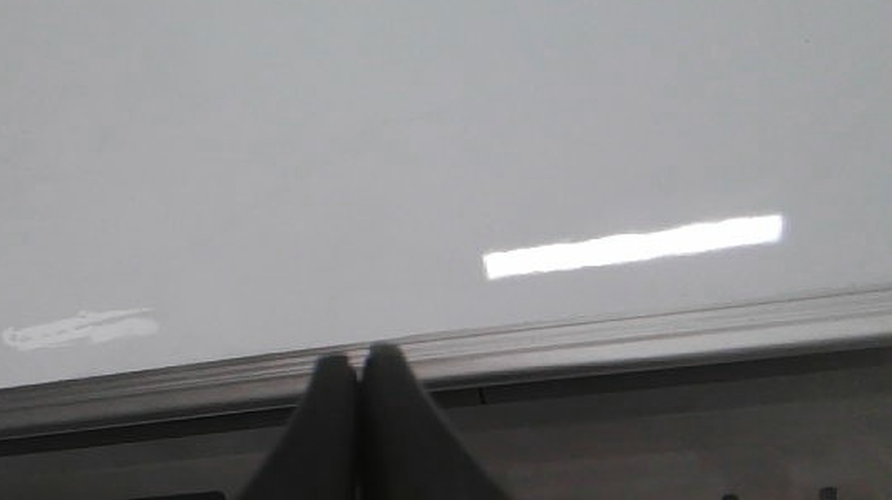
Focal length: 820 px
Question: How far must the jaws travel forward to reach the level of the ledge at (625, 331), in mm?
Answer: Approximately 162 mm

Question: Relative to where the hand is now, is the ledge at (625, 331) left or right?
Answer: Right

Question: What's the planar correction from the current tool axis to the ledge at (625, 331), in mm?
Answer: Right 97 mm, down 84 mm

